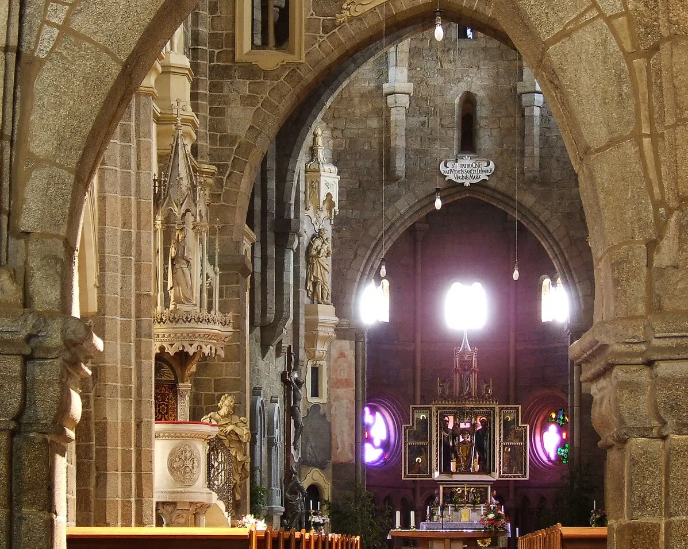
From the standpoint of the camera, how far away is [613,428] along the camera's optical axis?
5.84 metres

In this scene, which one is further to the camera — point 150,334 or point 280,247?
point 280,247

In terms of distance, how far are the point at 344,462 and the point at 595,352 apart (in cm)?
2220

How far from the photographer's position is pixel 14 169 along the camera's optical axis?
5831 mm

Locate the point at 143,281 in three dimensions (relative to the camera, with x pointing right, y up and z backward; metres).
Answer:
(-1.64, -0.06, -13.80)

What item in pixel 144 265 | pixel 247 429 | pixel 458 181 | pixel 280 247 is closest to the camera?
pixel 144 265

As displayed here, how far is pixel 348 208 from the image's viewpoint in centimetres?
2722

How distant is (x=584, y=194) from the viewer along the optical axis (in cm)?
607

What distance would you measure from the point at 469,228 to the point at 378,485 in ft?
16.2

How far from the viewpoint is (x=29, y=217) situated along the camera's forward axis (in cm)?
580

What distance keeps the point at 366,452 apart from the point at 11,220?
2444 centimetres

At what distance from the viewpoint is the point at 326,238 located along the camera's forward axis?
80.8 ft

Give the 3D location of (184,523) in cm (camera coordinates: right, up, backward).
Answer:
(-137, -213, -1449)

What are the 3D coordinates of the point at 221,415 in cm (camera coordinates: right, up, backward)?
(-129, -149, -1786)

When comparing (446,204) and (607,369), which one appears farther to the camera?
(446,204)

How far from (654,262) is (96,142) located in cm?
200

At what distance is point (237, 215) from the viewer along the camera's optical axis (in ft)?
62.0

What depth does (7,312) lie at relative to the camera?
18.4 feet

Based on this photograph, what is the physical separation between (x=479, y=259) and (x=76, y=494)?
18.4 meters

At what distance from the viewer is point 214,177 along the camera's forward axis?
18.4m

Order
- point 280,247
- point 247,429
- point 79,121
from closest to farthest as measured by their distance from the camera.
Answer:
point 79,121 < point 247,429 < point 280,247

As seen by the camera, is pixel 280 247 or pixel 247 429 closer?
pixel 247 429

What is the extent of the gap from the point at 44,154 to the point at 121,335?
7.50 metres
